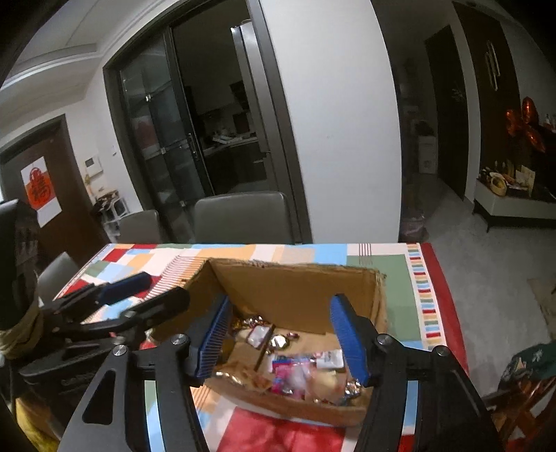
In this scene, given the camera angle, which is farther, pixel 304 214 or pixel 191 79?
pixel 191 79

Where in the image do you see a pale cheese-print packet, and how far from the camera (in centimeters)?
[323, 381], 23.1 centimeters

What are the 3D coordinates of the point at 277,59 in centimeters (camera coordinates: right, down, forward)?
(-2.0, -95.8, 84.8)

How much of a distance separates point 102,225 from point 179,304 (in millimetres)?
2463

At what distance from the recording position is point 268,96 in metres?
1.09

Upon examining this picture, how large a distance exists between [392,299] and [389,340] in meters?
0.32

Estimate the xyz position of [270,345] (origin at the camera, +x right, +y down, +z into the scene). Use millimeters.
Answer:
(-16, 167, 309)

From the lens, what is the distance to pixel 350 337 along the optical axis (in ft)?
0.28

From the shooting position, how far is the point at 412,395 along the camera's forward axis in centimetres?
18.9

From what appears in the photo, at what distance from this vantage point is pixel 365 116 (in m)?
0.92

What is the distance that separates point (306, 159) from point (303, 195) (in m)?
0.23

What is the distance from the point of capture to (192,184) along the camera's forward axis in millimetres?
1606

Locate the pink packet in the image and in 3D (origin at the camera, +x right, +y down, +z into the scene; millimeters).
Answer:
(283, 374), at (3, 177, 243)

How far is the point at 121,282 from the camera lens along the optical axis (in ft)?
0.50

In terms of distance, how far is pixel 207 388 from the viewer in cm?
26.4

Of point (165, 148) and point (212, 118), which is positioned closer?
point (165, 148)

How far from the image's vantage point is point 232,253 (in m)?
0.57

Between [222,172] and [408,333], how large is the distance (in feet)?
11.37

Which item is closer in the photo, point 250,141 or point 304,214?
point 304,214
